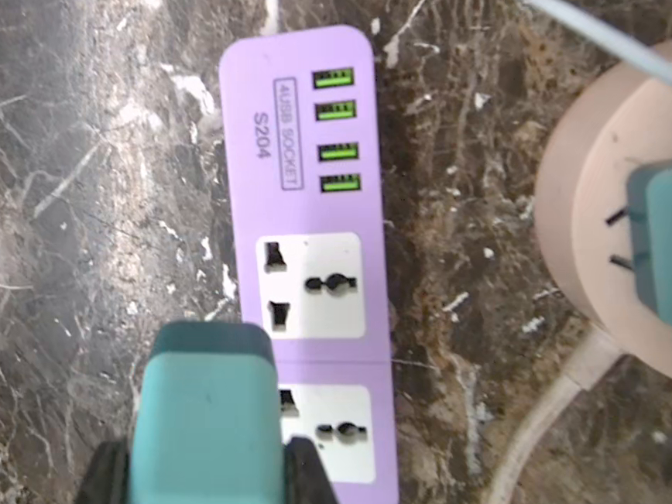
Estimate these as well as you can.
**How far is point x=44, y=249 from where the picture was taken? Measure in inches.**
8.1

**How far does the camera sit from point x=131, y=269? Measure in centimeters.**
20.8

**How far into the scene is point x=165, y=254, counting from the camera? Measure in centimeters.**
20.7

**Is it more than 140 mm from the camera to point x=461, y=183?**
Yes

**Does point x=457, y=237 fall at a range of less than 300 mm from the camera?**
Yes

